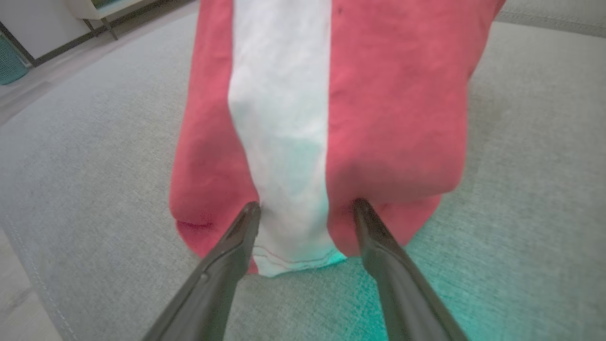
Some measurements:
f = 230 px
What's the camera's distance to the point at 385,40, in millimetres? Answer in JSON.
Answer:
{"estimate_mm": 76}
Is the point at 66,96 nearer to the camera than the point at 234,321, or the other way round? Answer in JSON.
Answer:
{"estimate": "point at 234,321"}
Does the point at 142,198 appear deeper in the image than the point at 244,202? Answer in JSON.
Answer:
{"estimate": true}
